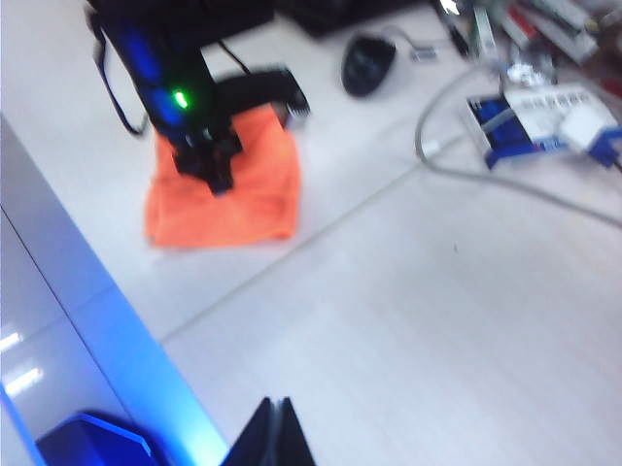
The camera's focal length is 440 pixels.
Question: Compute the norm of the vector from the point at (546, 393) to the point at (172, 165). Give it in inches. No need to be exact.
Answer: 17

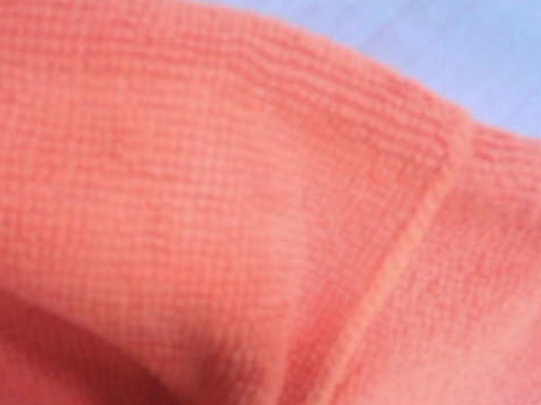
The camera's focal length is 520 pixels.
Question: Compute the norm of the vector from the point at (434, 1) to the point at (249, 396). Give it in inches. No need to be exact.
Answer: 3

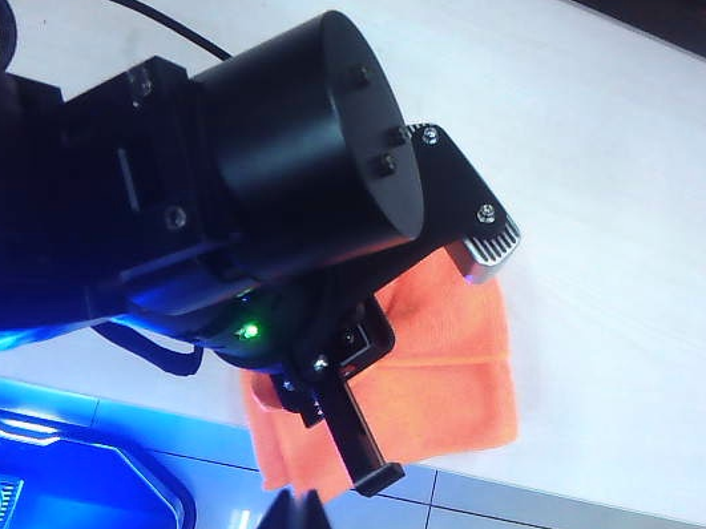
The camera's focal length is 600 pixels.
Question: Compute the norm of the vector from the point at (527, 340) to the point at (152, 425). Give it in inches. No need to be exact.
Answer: 31

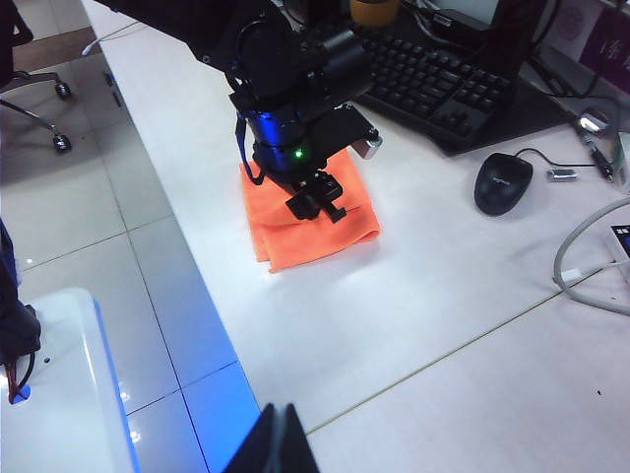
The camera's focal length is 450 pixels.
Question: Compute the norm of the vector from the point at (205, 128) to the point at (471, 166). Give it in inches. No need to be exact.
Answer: 16

